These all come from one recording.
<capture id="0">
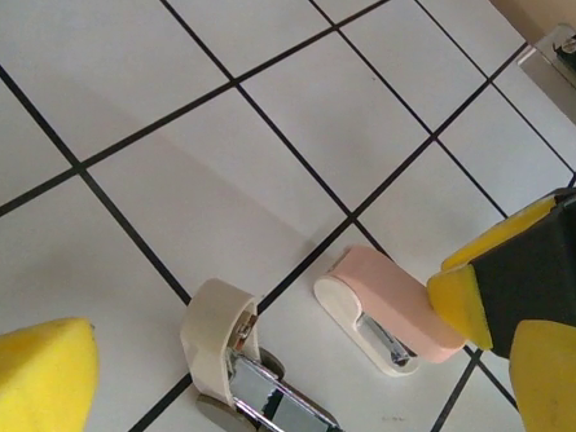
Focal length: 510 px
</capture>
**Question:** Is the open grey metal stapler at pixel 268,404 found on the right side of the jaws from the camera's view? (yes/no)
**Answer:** no

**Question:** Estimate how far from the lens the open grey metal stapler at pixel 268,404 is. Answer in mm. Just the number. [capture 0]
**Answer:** 197

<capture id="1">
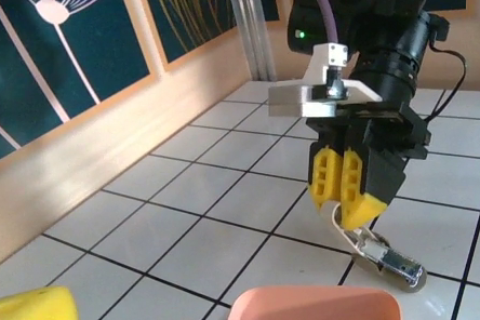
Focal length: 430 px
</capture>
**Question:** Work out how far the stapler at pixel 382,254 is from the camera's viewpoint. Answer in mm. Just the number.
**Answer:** 384

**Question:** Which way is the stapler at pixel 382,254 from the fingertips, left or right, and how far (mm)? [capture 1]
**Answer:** 87 to the right

